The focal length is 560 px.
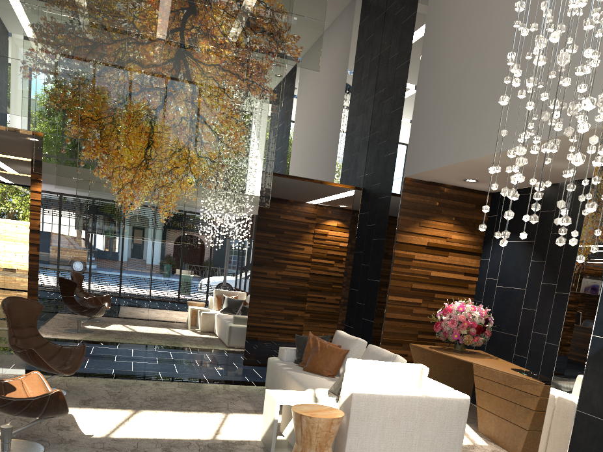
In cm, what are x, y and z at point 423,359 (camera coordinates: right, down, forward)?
(158, 169, 706)

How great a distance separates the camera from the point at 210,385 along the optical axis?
6.55 metres

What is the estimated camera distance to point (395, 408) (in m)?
4.11

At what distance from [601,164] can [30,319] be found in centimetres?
523

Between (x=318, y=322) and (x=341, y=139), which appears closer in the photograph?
(x=341, y=139)

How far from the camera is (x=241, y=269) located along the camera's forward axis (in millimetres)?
8173

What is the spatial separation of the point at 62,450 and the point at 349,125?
20.3 feet

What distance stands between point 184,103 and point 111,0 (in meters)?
1.24

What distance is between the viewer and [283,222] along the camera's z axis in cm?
1139

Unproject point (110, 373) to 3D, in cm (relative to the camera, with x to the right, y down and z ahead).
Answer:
(-232, 176, 663)

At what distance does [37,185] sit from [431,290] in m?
7.00

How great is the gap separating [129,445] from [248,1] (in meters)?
5.38

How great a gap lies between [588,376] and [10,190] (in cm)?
1551

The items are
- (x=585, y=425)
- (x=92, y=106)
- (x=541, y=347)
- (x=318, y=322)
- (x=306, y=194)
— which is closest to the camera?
(x=585, y=425)

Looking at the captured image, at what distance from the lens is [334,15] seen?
868cm

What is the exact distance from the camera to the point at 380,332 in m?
7.31

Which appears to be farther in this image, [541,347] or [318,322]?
[318,322]

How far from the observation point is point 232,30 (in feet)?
24.1

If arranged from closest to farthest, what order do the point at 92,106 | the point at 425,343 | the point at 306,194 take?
the point at 92,106 < the point at 425,343 < the point at 306,194

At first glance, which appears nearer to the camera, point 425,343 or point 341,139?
point 425,343

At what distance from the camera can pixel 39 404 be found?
11.9ft

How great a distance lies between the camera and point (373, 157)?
27.9 feet

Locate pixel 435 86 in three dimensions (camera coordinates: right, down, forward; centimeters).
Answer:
(154, -155, 702)
